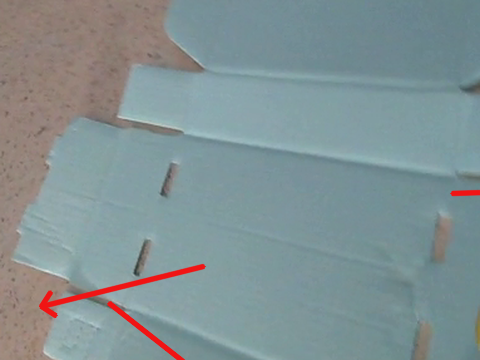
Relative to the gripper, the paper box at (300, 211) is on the right.
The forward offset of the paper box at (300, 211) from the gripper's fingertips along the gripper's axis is 13.0 centimeters.
